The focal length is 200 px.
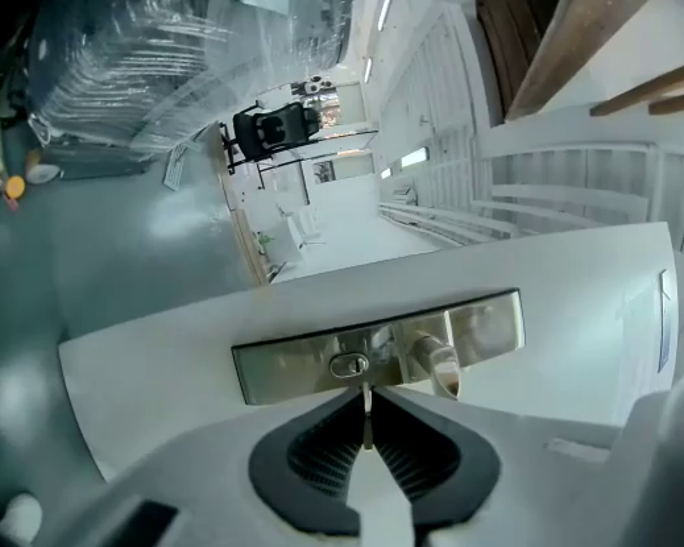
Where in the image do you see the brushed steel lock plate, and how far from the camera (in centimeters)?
[278, 369], 18.0 centimeters

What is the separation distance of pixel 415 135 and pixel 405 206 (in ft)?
4.546

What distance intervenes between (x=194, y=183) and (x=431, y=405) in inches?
69.63

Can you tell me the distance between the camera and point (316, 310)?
186 millimetres

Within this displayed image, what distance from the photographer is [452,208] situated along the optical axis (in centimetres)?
242.2

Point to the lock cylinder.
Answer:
(349, 364)

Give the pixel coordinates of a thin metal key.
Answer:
(368,402)

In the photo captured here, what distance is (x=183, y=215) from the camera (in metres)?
1.106

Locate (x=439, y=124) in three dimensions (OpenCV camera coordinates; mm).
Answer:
(1166, -1900, 2033)

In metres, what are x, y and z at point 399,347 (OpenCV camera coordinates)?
(0.053, 0.068, 0.170)

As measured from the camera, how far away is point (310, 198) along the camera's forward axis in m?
4.965

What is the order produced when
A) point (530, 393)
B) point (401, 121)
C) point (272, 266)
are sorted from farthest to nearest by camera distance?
point (401, 121) > point (272, 266) > point (530, 393)

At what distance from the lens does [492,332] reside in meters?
0.169

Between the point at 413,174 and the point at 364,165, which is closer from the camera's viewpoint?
the point at 413,174

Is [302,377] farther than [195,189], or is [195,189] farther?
[195,189]

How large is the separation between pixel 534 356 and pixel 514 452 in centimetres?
22.5

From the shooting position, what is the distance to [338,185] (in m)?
4.969

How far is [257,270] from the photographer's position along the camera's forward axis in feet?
7.141

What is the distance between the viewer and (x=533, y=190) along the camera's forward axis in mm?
1084

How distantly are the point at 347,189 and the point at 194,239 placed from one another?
4.378 m
